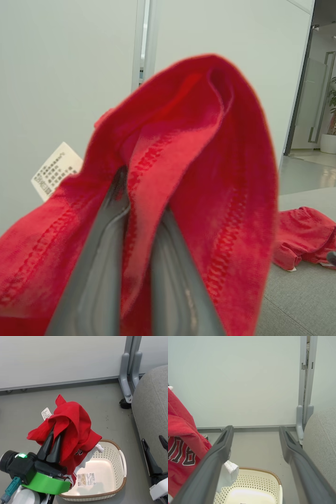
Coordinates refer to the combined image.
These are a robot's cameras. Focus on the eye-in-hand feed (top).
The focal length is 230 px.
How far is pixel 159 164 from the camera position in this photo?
7.6 cm

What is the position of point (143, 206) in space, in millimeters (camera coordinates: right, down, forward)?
(-8, 12, 71)

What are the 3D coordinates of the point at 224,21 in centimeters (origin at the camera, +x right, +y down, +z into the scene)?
(22.6, -59.0, 93.5)

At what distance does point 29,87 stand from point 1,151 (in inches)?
7.91

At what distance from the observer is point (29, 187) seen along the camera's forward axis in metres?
0.649

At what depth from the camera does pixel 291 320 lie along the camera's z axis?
16.62 inches

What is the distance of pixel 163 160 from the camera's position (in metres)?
0.076

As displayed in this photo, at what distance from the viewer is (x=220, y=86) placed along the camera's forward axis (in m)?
0.082

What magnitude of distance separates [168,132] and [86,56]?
2.330 ft

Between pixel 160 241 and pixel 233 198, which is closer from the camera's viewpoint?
pixel 160 241

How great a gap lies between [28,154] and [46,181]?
0.641 meters

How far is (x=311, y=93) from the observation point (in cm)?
437.4

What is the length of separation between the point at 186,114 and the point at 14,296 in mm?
83

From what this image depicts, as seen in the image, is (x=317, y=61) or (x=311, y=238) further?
(x=317, y=61)

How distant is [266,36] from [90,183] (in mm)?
1278

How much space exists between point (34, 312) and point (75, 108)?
0.698m

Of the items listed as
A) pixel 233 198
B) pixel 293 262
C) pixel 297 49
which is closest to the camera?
pixel 233 198

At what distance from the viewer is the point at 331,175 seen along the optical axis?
3308mm

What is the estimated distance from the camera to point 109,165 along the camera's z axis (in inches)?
3.57

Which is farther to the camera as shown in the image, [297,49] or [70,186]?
[297,49]

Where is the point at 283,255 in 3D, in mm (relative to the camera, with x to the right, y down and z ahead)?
(226, 172, 492)

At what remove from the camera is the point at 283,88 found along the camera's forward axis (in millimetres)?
1286

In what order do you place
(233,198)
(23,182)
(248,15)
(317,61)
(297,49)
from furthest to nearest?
(317,61) → (297,49) → (248,15) → (23,182) → (233,198)
